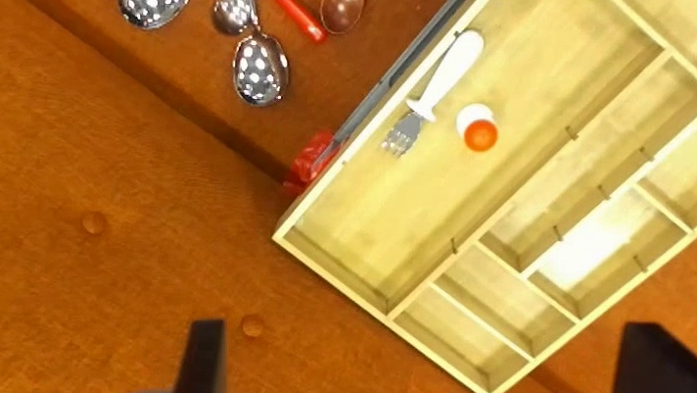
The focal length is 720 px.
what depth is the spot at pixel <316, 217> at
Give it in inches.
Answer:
Maybe 30.0 inches.
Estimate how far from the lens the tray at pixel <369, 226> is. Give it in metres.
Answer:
About 0.763 metres.
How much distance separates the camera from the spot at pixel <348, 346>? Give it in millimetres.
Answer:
Its depth is about 748 millimetres.
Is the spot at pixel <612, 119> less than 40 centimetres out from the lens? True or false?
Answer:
false
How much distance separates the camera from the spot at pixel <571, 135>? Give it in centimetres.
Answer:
Its depth is about 68.3 centimetres.
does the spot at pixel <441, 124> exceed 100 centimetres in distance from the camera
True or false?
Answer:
false
